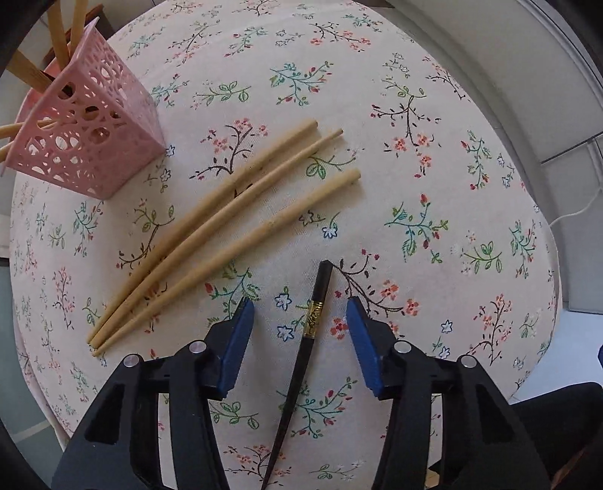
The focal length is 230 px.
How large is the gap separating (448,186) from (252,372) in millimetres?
162

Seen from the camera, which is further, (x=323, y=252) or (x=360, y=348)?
(x=323, y=252)

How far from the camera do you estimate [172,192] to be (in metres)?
0.12

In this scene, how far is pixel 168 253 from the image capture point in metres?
0.12

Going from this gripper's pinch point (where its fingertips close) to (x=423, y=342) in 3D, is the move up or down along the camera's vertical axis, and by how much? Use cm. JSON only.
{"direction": "down", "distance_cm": 2.1}

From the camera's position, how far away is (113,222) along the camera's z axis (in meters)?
0.12

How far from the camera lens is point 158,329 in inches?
4.48

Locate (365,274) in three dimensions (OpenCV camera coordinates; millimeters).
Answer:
(33, 14, 118)

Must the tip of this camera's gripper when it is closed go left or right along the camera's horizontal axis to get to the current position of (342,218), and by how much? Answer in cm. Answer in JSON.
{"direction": "right", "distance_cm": 2.2}

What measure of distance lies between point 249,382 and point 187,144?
14.8 cm

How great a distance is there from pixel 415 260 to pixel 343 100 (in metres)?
0.11

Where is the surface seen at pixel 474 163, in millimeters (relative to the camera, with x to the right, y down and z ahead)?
(124, -61, 125)

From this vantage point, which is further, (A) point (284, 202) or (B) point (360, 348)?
(A) point (284, 202)

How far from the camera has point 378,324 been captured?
0.298 feet

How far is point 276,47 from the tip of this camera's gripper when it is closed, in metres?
0.19

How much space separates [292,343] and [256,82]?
0.543 ft

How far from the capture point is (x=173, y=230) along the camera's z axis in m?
0.12

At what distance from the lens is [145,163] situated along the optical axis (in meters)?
0.12

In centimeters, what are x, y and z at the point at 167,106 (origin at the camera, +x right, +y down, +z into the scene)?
(-9.9, -10.4, 12.7)

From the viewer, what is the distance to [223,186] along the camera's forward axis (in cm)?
11.7

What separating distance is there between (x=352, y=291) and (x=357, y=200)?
0.05 metres

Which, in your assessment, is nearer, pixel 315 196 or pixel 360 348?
pixel 360 348

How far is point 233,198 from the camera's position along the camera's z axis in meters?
0.12

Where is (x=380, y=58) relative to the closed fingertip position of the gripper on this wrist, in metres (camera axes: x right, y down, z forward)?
(0.063, -0.185, 0.001)

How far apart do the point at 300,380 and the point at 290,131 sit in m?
0.14
